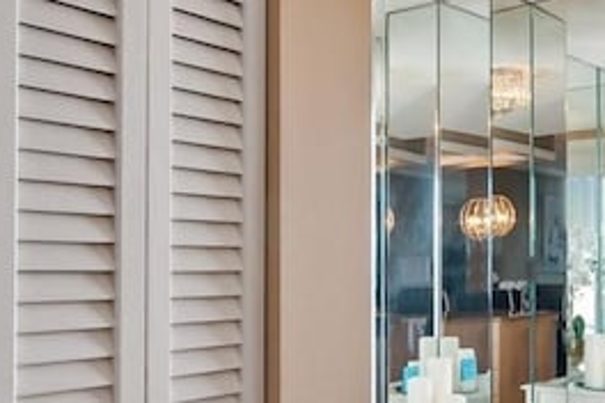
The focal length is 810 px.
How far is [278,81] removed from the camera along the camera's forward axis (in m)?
1.47

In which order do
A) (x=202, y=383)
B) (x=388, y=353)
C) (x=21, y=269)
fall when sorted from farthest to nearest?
(x=388, y=353) → (x=202, y=383) → (x=21, y=269)

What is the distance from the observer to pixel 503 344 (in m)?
2.67

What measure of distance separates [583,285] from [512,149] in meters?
0.53

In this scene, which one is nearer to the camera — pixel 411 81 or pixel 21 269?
pixel 21 269

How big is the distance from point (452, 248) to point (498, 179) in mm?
314

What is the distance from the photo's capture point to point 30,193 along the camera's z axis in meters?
1.17

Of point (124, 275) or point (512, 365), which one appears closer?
point (124, 275)

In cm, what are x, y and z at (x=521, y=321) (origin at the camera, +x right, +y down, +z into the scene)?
(75, 41, 271)

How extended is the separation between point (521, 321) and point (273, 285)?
152cm

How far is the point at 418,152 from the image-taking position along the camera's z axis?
243 centimetres

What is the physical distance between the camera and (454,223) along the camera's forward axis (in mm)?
2515

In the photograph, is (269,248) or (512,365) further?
(512,365)

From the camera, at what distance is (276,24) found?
1475 millimetres

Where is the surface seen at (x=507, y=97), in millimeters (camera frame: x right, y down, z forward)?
(698, -351, 2734)

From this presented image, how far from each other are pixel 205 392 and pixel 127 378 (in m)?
0.16

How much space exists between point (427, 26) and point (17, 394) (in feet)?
5.85

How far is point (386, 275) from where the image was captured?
2293mm

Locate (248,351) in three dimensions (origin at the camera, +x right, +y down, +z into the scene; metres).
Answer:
(-0.09, 0.26, 1.42)

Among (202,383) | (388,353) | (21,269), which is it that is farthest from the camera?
(388,353)

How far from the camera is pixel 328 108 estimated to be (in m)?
1.55

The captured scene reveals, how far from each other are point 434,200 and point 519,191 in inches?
16.0

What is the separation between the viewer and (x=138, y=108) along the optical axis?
1284mm
